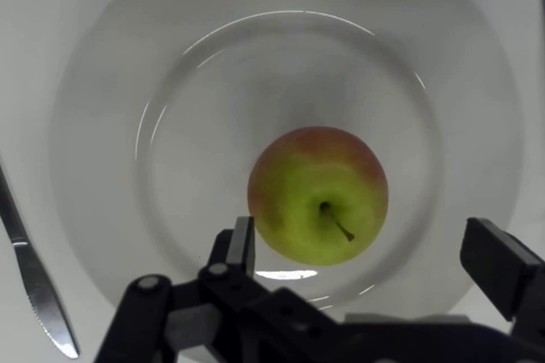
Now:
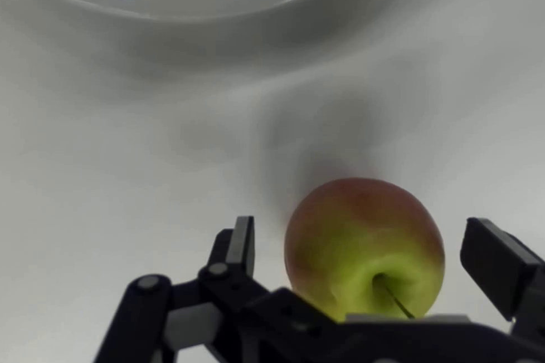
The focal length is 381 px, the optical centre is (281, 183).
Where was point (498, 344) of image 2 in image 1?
on the gripper
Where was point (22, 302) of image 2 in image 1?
out of view
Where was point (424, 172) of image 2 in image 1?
out of view
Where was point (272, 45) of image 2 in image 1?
hidden
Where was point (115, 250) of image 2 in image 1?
out of view
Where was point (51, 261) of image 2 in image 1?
out of view
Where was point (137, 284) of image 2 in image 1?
on the gripper
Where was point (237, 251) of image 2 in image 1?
on the gripper
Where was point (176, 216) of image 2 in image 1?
out of view
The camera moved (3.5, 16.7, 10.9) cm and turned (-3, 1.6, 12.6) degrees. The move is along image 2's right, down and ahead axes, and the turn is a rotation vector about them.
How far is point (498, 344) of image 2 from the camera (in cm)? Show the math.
Same point in image 1: it moves with the camera, so can't triangulate
Depth ≈ 7.7 cm
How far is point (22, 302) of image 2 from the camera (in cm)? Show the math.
Same point in image 1: out of view, so can't triangulate
Depth ≈ 19.2 cm
